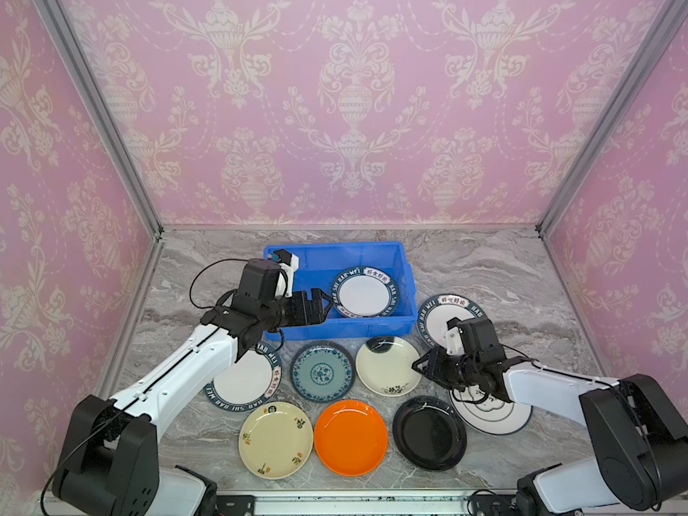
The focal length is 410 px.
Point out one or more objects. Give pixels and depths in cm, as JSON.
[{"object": "black plate", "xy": [429, 432], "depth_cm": 104.9}, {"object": "cream floral plate", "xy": [273, 439], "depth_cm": 84.0}, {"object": "orange plate", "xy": [351, 437], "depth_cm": 83.0}, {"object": "teal patterned plate", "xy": [319, 372], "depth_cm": 94.0}]
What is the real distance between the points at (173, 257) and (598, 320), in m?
1.162
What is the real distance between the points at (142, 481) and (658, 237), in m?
1.029
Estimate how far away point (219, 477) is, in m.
0.801
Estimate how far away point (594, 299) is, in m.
1.060
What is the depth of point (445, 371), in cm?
82.7
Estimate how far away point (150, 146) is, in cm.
106.2
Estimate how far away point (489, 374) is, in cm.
69.8
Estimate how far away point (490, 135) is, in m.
1.033
